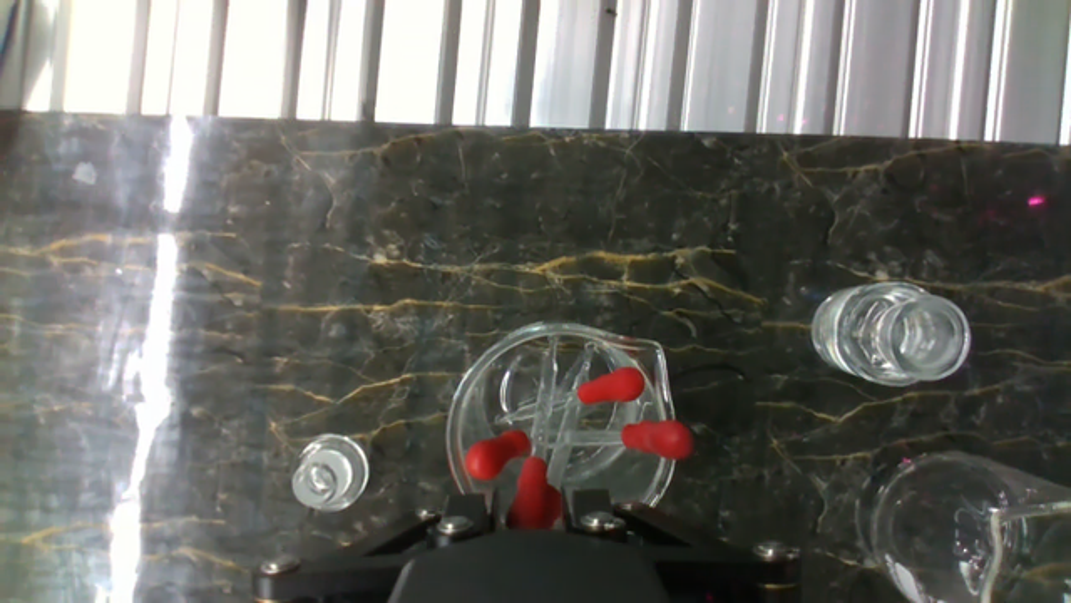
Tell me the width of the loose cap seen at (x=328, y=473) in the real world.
about 3.4 centimeters
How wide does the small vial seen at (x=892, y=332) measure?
about 4.4 centimeters
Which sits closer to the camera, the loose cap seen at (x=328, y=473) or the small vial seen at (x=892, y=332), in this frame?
the small vial
